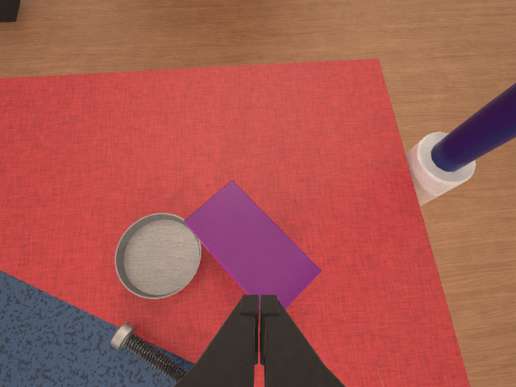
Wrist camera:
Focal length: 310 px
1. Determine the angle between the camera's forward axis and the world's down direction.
19°
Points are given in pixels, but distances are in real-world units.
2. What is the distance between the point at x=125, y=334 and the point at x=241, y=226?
22 cm
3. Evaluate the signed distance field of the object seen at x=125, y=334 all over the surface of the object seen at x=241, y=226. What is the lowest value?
10 cm
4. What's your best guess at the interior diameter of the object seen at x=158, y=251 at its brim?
11 cm
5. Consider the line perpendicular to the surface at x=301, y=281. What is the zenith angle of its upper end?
0°
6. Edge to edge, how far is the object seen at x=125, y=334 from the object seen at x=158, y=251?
3 cm
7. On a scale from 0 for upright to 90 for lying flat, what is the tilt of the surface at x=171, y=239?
90°
